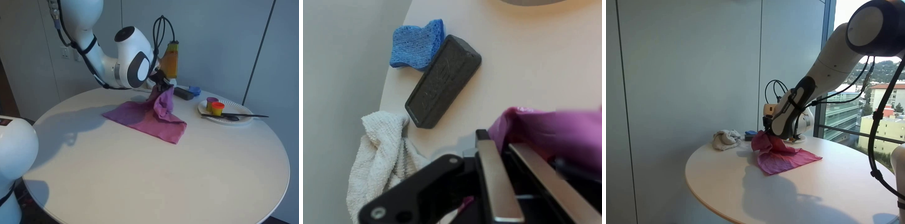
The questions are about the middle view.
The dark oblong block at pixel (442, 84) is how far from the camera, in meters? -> Estimated at 0.289 m.
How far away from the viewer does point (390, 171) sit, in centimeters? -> The depth is 32.4 cm.
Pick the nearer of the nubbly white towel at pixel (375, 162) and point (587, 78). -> The closer one is point (587, 78).
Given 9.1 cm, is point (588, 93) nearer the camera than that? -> No.
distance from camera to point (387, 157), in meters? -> Somewhere near 0.324 m.
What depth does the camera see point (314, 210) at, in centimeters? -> It's roughly 60.9 cm from the lens.
